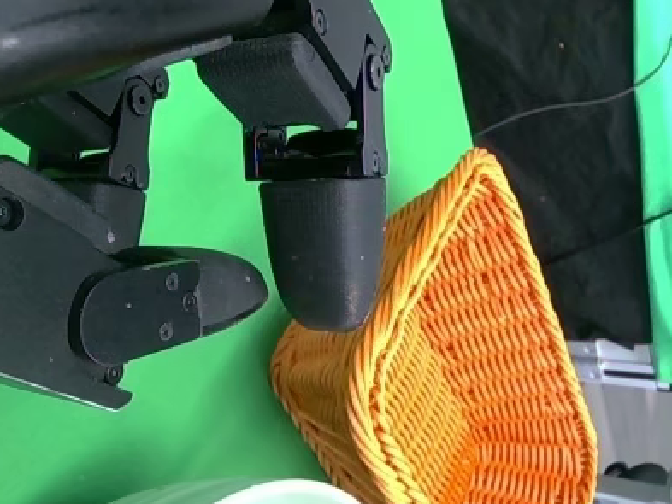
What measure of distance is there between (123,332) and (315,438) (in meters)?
0.27

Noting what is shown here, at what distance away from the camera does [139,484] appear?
0.29m

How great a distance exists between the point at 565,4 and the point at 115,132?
30.05 inches

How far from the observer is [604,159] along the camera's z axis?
0.85m

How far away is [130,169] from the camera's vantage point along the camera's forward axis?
0.404 feet

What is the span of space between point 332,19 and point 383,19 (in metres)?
0.35

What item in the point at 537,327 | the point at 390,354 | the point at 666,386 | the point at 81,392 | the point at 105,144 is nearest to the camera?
the point at 81,392

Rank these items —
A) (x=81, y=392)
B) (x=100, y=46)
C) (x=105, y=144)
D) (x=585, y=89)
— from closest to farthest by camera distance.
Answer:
(x=100, y=46), (x=81, y=392), (x=105, y=144), (x=585, y=89)

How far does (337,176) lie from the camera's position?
134mm

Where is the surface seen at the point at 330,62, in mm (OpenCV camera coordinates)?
(-1, -35, 122)

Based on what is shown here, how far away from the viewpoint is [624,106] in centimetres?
80.3

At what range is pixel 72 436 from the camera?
0.864 feet

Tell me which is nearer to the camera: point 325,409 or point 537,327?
point 325,409

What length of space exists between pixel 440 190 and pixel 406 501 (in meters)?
0.15

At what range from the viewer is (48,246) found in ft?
0.29

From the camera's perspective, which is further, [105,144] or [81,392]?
[105,144]

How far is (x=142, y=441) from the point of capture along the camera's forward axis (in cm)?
29.2

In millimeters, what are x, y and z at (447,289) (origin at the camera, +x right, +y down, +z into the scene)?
(72, 24, 446)

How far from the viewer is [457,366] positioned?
0.49m

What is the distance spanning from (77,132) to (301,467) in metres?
0.30

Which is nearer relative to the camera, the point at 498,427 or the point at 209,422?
the point at 209,422

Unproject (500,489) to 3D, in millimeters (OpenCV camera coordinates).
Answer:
(118, 172, 508)

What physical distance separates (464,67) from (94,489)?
728 mm
